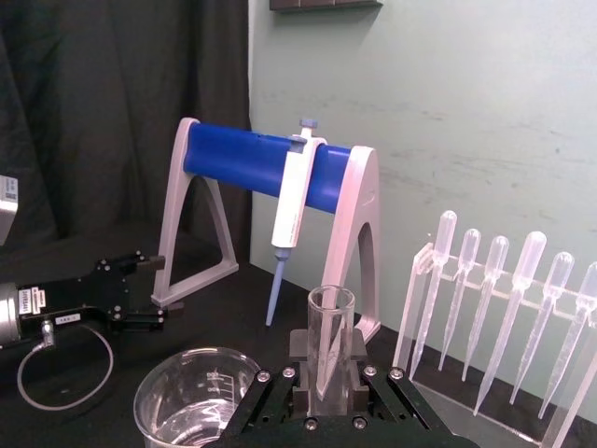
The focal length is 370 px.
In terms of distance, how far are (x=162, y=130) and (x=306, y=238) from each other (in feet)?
1.53

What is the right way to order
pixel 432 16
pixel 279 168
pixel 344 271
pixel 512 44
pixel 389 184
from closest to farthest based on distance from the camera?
1. pixel 344 271
2. pixel 279 168
3. pixel 512 44
4. pixel 432 16
5. pixel 389 184

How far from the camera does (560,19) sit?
56.0 centimetres

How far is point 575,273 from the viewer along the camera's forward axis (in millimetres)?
640

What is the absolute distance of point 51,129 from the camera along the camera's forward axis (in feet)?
2.32

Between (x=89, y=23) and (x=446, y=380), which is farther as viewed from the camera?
(x=89, y=23)

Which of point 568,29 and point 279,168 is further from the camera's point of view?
point 568,29

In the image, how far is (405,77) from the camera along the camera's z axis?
0.73 m

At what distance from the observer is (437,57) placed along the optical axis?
2.238 feet

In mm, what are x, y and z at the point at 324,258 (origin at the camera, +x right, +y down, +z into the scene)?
(73, 92, 1018)

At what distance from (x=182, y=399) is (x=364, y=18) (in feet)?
2.48

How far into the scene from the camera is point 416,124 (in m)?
0.74

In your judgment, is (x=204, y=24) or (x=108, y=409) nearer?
(x=108, y=409)

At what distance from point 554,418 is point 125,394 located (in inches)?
17.61

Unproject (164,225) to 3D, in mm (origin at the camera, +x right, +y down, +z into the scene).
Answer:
(-203, 1, 559)

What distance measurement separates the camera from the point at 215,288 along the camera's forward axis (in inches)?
24.93

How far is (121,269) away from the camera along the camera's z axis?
43.4 cm

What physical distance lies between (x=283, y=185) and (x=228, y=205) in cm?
70.3

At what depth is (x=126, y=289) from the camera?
1.346 feet

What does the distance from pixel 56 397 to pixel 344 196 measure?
392 mm

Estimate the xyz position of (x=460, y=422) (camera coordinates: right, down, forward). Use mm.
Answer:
(175, 213, 393)

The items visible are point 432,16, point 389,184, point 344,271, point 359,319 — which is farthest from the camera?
point 389,184

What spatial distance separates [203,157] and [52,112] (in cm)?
40.7
